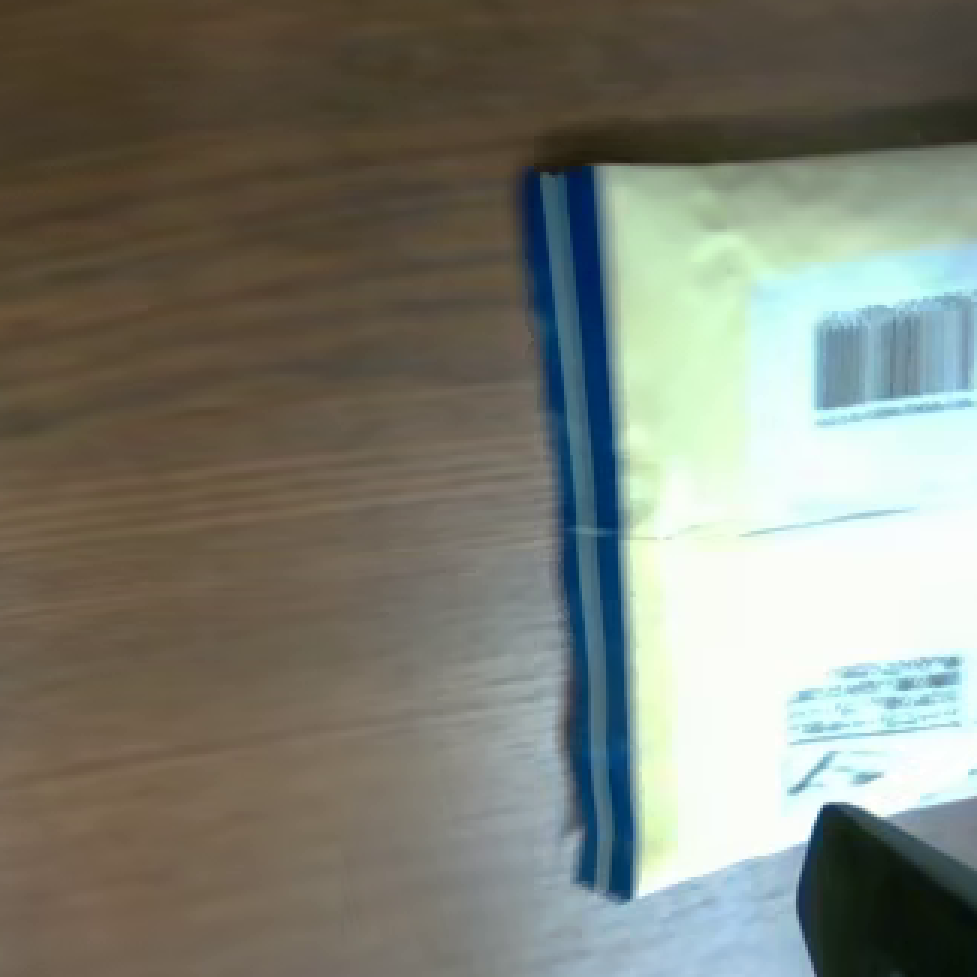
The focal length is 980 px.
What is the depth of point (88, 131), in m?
0.139
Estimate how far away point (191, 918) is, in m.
0.189
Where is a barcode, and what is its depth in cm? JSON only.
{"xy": [894, 348], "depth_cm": 15.2}
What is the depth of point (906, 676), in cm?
17.0
